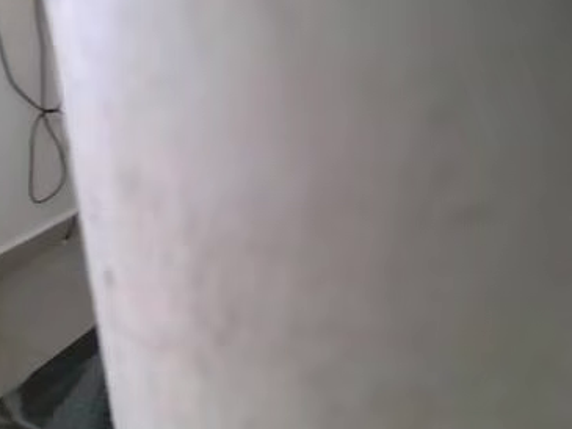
Estimate the distance from the camera to the leg at (380, 223). Use centimetres.
5.0
camera to pixel (381, 126) distance pls
Use centimetres.
4.7
Compute the depth of pixel (168, 248) in camera coordinates. Use centimetres.
5.4
Taking 7 cm as the threshold, is pixel (364, 83) beyond it from the camera? Reply YES or NO.
NO.
depth of pixel (282, 185)
Use centimetres.
5.0
how far away is pixel (477, 343) from the camera in this shot
Use centimetres.
5.3
How far does pixel (133, 335) lie from the point of view of this shot, in centimetres?
6.0
Estimate the camera's range to pixel (191, 279). Use centimetres.
5.4
